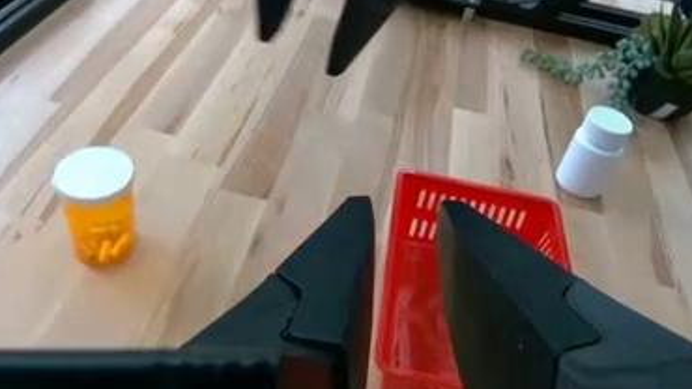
<question>Suppose the pill bottle at [94, 171] leans over sideways onto the white-capped bottle at [597, 148]. Which side of the pill bottle at [94, 171] should be propped, left or right, camera's view?</question>
<answer>right</answer>
<question>Numbering the items starting from the image's left edge, which gets number 1, the pill bottle at [94, 171] or the white-capped bottle at [597, 148]?</question>
<answer>the pill bottle</answer>
